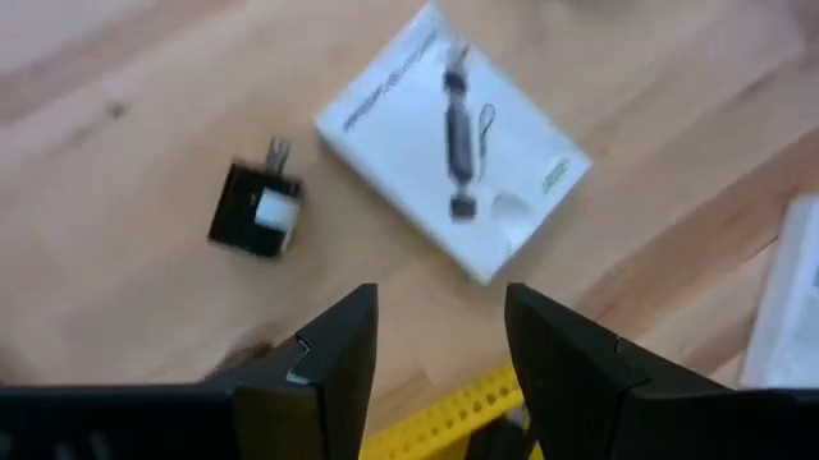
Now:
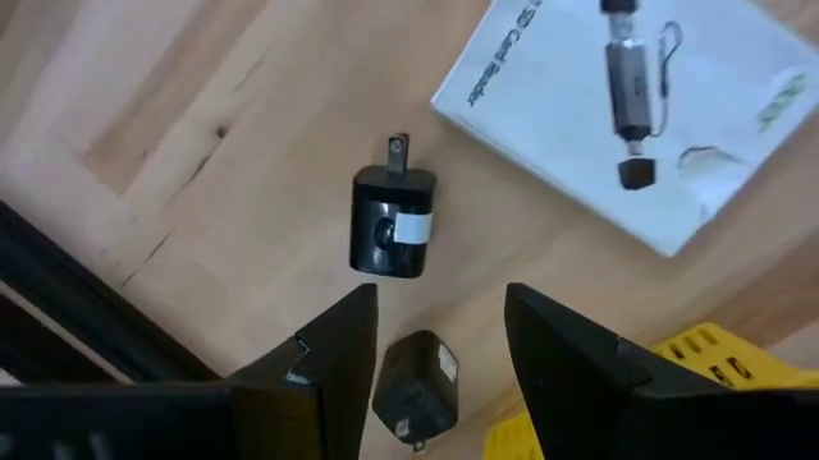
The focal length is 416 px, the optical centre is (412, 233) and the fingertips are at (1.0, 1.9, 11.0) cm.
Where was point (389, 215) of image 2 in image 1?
[258, 195]
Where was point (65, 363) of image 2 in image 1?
out of view
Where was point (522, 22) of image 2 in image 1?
[391, 81]
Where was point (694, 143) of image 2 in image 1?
[502, 191]
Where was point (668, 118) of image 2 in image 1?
[484, 171]
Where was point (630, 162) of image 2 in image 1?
[458, 199]
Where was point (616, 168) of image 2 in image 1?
[449, 199]
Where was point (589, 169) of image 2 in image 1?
[428, 198]
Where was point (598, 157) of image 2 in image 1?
[435, 190]
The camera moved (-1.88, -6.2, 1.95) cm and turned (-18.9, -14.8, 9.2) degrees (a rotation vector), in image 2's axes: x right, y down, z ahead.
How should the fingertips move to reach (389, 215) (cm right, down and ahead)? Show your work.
Match in image 1: (258, 195)
Lens distortion: small
Without the rotation = (258, 195) rotated by (18.9, 14.8, -9.2) degrees = (350, 72)
Parallax in y = 72 - 215 = -143 px
Pixels from centre = 72 - 233 = -161 px
Depth = (focal length · move down - pixels from centre · move ahead) / parallax = (416 · (-6.2) - (-161) · 1.95) / (-143) = (-2579.2 - (-313.95)) / (-143) = -2265.25 / (-143) = 15.8 cm
Right of the camera = (x - centre x) · depth / focal length = (389 - 412) · 15.8 / 416 = -0.9 cm
Down from the camera = (y - centre y) · depth / focal length = (215 - 233) · 15.8 / 416 = -0.7 cm
Offset = (right, down, depth) - fingertips = (-0.9, -0.7, 15.8) - (1.0, 1.9, 11.0) = (-1.9, -2.6, 4.8) cm
Between the fingers? no
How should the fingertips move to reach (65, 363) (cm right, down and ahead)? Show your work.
Match in image 1: out of view, so can't triangulate
Depth by eye ≈ 23.5 cm
Right of the camera ≈ -19.9 cm
Down from the camera ≈ 7.4 cm
Offset = (right, down, depth) - fingertips = (-19.9, 7.4, 23.5) - (1.0, 1.9, 11.0) = (-20.9, 5.5, 12.5) cm
Between the fingers? no
